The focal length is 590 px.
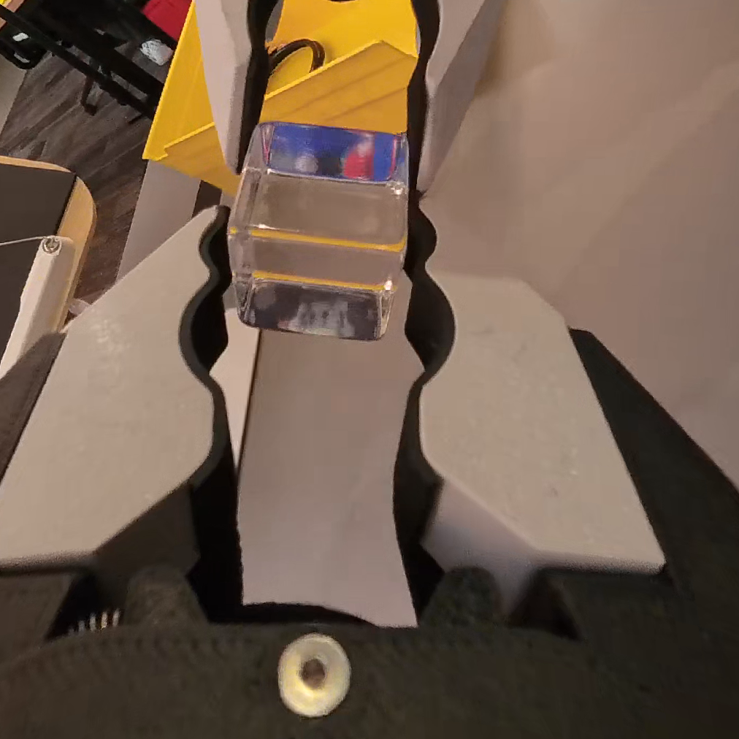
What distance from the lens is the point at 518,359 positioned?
9.0cm

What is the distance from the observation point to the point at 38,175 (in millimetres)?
407

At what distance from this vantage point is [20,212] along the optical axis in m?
0.398

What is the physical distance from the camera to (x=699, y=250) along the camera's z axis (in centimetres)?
30.4

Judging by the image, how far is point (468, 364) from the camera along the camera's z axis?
0.089m

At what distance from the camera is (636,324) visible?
0.315 meters

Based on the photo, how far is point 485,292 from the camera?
102 mm

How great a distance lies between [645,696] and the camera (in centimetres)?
5.6

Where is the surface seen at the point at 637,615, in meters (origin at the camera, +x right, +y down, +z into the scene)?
(0.025, 0.022, 0.065)

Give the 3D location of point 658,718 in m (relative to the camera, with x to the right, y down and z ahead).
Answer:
(0.022, 0.026, 0.055)

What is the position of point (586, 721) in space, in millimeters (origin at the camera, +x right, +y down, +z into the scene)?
(17, 26, 54)

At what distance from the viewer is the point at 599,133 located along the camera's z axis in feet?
1.146
